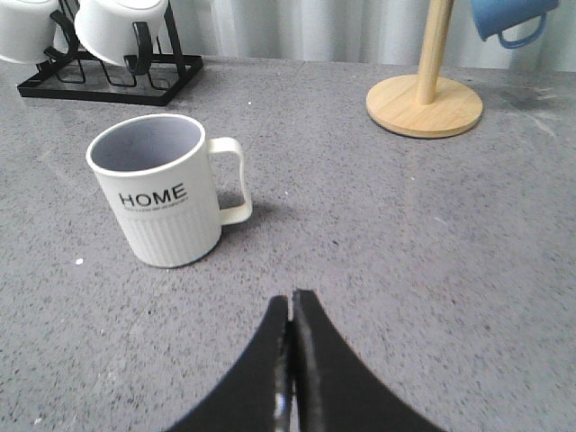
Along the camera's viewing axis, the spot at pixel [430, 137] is 46.4 centimetres out.
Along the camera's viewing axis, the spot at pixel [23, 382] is 28.5 centimetres out.
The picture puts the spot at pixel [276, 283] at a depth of 33.2 centimetres.
